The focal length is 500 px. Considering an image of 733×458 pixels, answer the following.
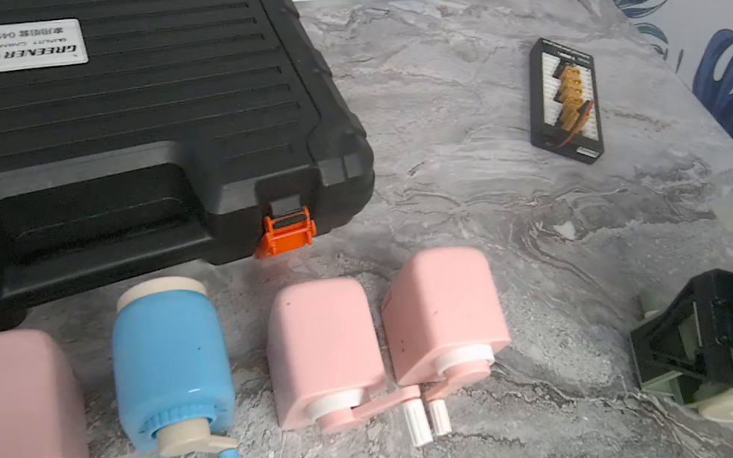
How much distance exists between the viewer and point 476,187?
462mm

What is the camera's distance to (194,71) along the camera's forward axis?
34.1 cm

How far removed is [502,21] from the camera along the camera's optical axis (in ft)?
2.018

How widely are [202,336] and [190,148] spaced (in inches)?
4.65

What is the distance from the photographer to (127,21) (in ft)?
1.155

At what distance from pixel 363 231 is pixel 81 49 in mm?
229

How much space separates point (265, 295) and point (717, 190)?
1.601 feet

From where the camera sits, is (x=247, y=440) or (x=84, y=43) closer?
(x=247, y=440)

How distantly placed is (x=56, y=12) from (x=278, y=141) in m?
0.176

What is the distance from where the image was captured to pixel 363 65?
0.511 metres

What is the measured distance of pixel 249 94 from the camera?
34.4 centimetres

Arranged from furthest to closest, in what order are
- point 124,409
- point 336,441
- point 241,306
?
point 241,306
point 336,441
point 124,409

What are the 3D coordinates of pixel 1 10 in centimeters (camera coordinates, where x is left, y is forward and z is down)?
(24.3, 32.8, -13.5)

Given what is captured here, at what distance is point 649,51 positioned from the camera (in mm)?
659

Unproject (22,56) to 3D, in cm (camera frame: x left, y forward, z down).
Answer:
(21.7, 31.1, -10.1)

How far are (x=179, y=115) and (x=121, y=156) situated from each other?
4.5cm

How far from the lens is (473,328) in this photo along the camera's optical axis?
296 millimetres

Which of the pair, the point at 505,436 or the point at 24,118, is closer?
the point at 24,118

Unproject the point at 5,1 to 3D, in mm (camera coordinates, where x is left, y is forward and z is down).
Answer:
(242, 332, -142)

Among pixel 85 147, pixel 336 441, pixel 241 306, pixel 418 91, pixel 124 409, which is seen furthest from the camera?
pixel 418 91

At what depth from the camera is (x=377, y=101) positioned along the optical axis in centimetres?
48.8

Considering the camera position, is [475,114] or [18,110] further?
[475,114]

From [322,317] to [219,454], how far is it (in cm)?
9.5
